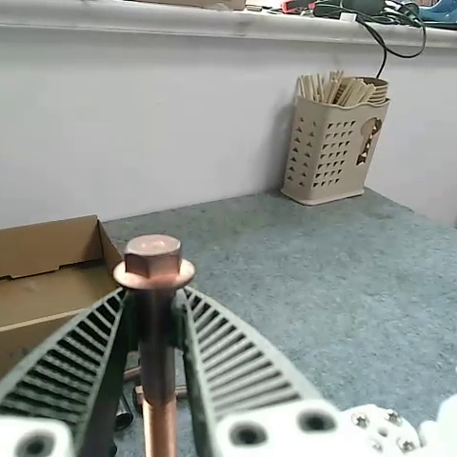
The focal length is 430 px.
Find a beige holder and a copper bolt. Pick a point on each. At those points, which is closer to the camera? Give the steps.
Beige holder: pixel (333, 143), depth ≈ 64.2 cm
Copper bolt: pixel (153, 271), depth ≈ 11.7 cm
Compare the depths: 11.7 < 64.2
Closer to the camera: copper bolt
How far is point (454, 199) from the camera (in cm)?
105.1
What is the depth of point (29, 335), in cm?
33.0
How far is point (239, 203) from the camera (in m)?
0.68
